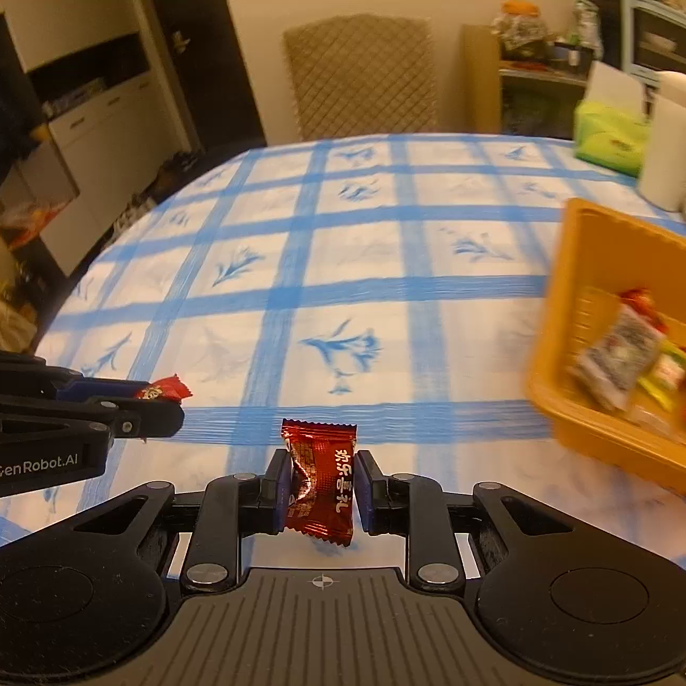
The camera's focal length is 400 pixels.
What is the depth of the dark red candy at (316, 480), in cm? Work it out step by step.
Physical size ~ 4.3 cm
Opposite edges: (314, 537), (319, 422)
Apparent size = sqrt((319 - 314)**2 + (537 - 422)**2) = 115 px
Distance from the camera = focal length * physical size / apparent size = 400 * 4.3 / 115 = 15.0 cm
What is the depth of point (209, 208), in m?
0.470
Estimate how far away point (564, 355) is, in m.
0.205
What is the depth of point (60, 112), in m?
1.640
